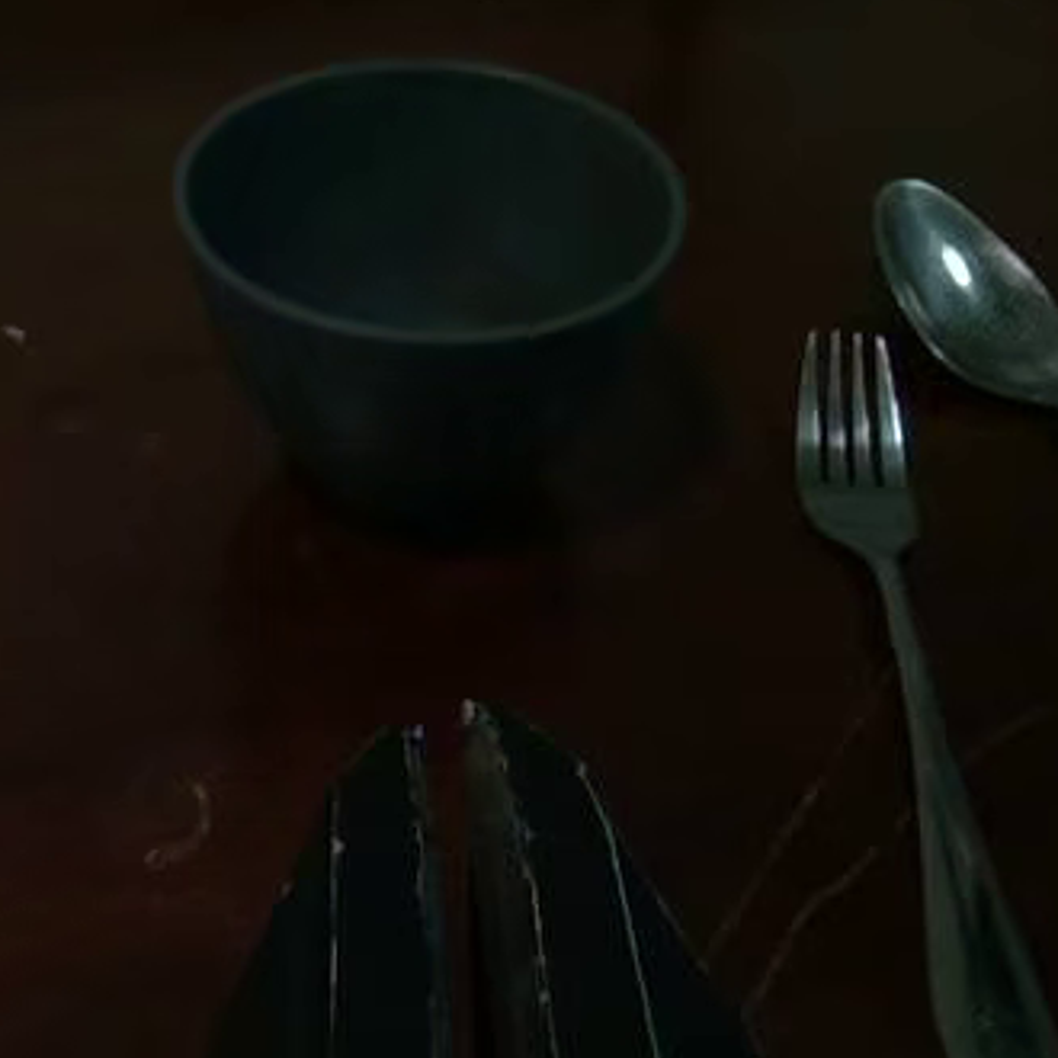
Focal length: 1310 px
Would a 15 centimeters slot accommodate the dark bowl widthwise?
Yes.
Need depth of the silver fork from the camera. Tell me briefly.
The estimated depth of the silver fork from the camera is 22 centimeters.
Need depth of the dark bowl from the camera. Tell me briefly.
The camera is separated from the dark bowl by 31 centimeters.
